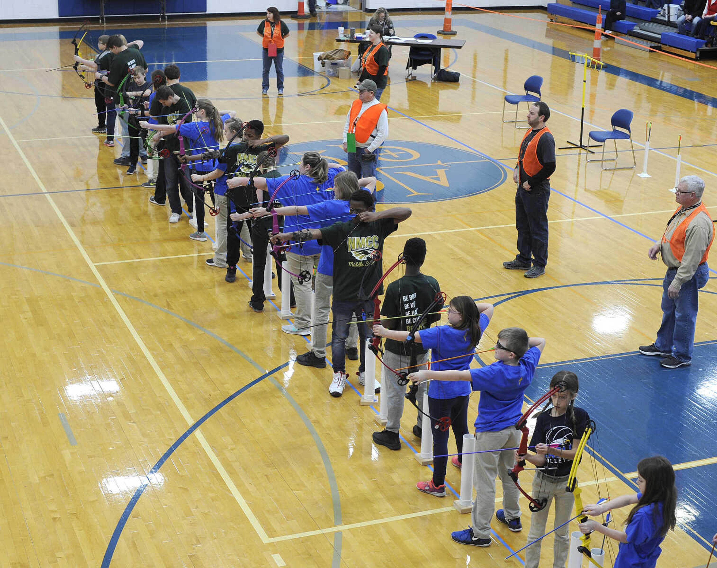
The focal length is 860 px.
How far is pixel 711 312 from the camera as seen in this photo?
9.45 meters

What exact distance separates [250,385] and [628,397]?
3441mm

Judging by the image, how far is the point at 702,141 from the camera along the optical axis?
614 inches

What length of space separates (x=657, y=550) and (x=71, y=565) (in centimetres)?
362

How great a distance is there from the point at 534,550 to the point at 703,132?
12824 millimetres

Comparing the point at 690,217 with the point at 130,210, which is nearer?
the point at 690,217

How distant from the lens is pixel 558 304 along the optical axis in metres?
9.56

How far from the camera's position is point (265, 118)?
16.2 metres

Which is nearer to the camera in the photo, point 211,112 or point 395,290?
point 395,290

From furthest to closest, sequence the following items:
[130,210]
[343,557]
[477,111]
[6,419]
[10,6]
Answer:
[10,6] > [477,111] > [130,210] > [6,419] > [343,557]

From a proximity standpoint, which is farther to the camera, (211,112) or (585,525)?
(211,112)

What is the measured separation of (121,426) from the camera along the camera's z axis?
7.12 metres

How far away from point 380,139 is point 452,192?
2253 mm

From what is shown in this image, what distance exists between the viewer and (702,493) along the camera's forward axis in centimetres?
653

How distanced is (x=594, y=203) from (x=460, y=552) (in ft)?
26.0

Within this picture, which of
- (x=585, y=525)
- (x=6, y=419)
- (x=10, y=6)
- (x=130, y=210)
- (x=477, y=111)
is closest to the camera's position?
(x=585, y=525)

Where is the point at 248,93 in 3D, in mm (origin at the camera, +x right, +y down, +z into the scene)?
(-2307, -4007, 18125)

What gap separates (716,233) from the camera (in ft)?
37.6

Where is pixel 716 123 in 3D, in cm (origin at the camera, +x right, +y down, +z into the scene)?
(700, -313, 1681)

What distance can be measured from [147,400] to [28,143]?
8548mm

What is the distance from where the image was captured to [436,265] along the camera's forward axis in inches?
408

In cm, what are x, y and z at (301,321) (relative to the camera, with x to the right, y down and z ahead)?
(-58, 39, 874)

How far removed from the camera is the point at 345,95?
60.8 feet
